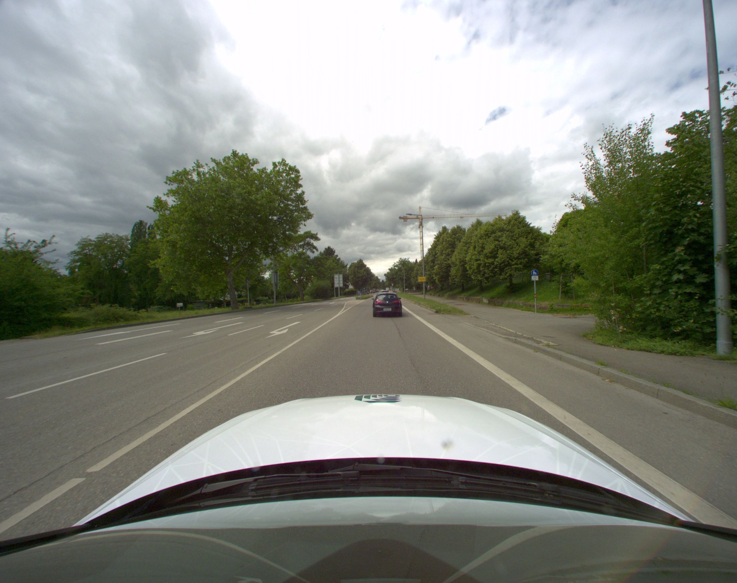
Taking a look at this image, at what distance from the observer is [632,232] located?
22.2 feet

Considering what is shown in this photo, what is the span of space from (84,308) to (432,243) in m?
56.3

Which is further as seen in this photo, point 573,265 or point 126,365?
point 573,265

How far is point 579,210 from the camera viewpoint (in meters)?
8.21

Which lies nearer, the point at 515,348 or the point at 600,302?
the point at 515,348

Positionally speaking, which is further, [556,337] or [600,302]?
[600,302]

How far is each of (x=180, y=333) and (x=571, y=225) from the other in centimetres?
1408

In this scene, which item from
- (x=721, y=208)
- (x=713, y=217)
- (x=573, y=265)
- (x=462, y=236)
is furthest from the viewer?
(x=462, y=236)

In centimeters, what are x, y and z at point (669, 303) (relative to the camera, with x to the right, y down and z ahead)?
(630, 29, 588)

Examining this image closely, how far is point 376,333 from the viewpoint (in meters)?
10.0

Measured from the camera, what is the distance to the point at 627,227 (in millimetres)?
7514

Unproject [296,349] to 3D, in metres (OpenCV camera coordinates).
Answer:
(-2.08, 1.58, 7.48)

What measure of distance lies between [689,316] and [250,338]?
11376 mm

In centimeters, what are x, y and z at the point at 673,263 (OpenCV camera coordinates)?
(656, -58, 603)

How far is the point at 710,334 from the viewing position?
5575 millimetres

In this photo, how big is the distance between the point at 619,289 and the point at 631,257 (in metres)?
0.97

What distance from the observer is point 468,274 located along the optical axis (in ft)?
112

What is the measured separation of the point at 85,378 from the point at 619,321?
1208cm

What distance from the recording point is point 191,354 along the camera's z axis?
23.0 ft

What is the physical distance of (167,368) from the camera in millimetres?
5753

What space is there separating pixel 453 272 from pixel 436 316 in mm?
22705

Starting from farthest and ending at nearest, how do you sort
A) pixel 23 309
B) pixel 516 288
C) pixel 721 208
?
pixel 516 288 → pixel 23 309 → pixel 721 208

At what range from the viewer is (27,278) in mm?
12986
